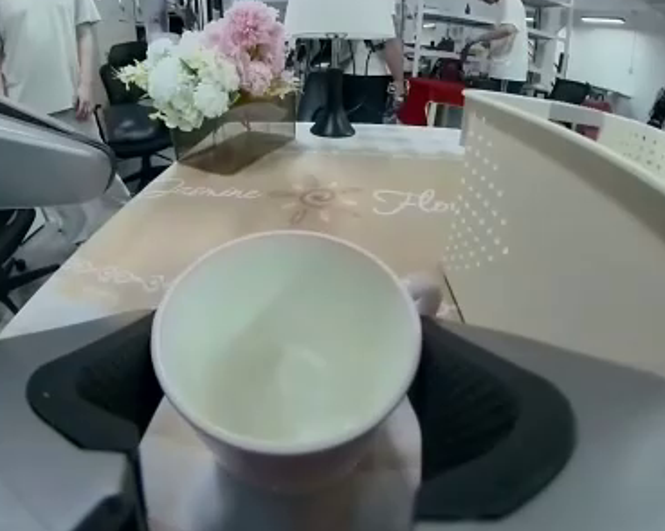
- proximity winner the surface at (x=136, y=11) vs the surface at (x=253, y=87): the surface at (x=253, y=87)
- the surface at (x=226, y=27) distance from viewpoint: 0.2 m
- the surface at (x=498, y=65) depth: 1.6 m
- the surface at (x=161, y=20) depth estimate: 1.9 m
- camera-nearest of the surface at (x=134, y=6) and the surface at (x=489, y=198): the surface at (x=489, y=198)
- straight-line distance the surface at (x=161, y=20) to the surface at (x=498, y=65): 3.6 m
